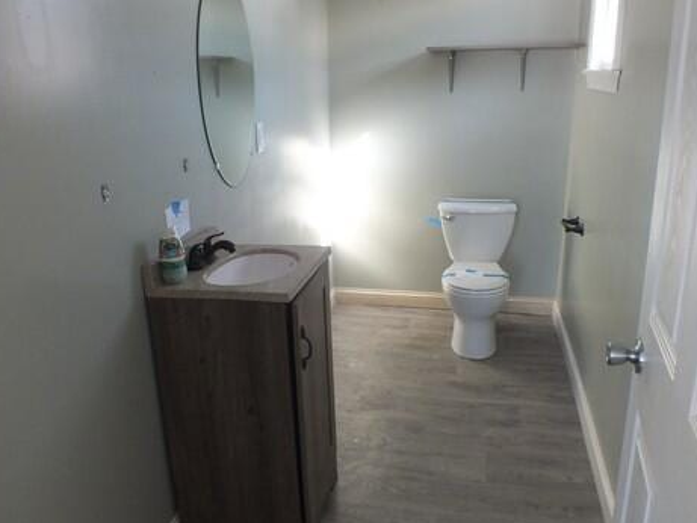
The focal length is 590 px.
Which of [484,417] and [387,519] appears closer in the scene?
[387,519]

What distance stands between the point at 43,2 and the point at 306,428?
4.38 feet

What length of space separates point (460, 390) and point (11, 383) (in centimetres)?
217

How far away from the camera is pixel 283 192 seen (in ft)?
9.61

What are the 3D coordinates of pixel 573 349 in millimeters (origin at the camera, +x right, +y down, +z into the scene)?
(1122, 439, 3040)

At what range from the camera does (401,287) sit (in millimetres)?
3944

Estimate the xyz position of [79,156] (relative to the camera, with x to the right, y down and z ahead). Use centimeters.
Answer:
(-65, -25, 139)

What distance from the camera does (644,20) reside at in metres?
1.91

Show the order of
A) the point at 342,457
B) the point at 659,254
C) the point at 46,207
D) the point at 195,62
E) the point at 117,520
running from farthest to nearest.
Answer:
the point at 342,457, the point at 195,62, the point at 117,520, the point at 46,207, the point at 659,254

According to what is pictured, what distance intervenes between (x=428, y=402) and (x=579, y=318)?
0.83 meters

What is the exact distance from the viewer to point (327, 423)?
2101 mm

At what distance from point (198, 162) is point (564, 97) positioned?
229cm

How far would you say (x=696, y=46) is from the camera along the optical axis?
89 cm

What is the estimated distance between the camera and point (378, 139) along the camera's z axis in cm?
365

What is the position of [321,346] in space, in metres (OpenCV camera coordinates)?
(-0.09, 0.28, 1.99)

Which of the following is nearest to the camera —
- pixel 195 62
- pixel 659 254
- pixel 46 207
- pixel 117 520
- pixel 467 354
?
pixel 659 254

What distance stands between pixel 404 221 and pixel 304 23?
4.42 feet

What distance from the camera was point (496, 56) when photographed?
3397mm

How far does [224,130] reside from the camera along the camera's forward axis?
7.18ft

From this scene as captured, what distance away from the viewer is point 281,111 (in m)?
2.83

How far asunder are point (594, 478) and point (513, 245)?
167 centimetres

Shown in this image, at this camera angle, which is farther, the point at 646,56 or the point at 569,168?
the point at 569,168

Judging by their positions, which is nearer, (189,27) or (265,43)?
(189,27)
